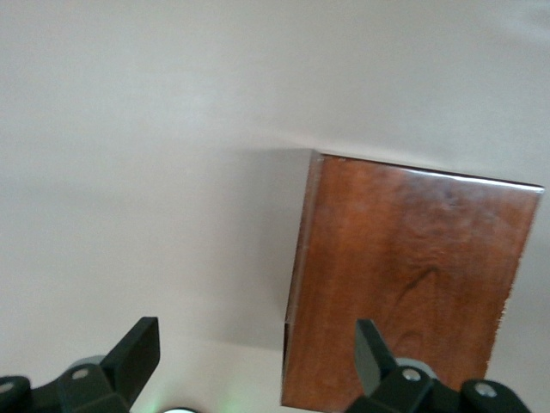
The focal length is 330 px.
What distance along the pointing axis separates the jaws from the block at column 409, row 249 (inches)?
=> About 9.3 inches, forward only.
Is the target, the block at column 409, row 249, left or right of where the fingers are?
=> My answer: right.
